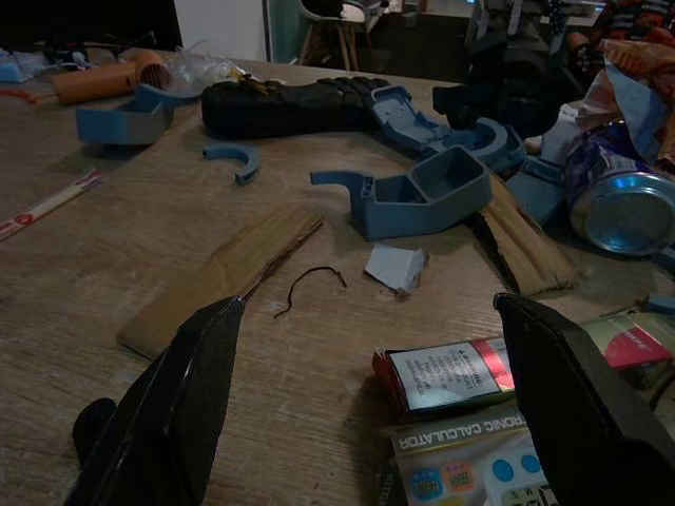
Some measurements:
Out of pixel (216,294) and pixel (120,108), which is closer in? The nearer one is pixel (216,294).
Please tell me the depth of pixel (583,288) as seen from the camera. Around 28.1 centimetres.
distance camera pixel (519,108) Around 38.5 centimetres.
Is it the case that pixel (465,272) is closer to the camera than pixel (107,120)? Yes
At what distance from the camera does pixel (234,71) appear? I'd estimate 43.3 centimetres.
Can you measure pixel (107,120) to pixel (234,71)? 13.3 centimetres or so.
